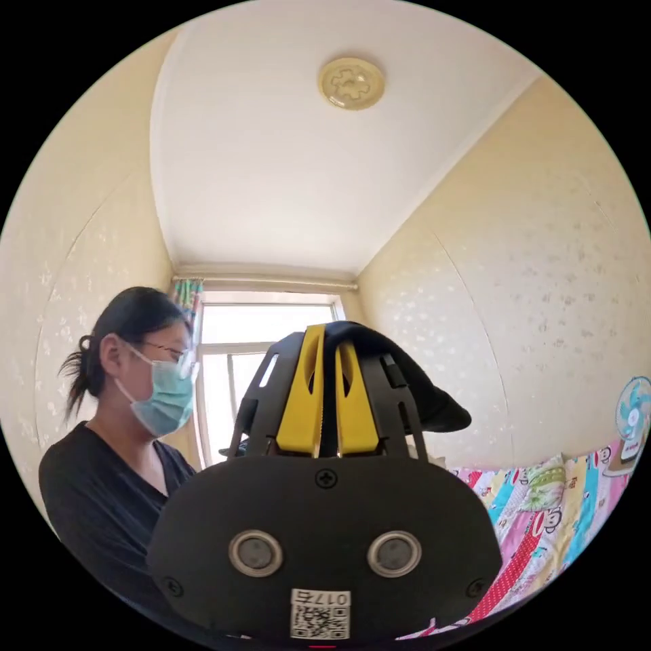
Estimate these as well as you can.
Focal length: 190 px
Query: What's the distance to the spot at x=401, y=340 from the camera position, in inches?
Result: Roughly 69.9 inches.
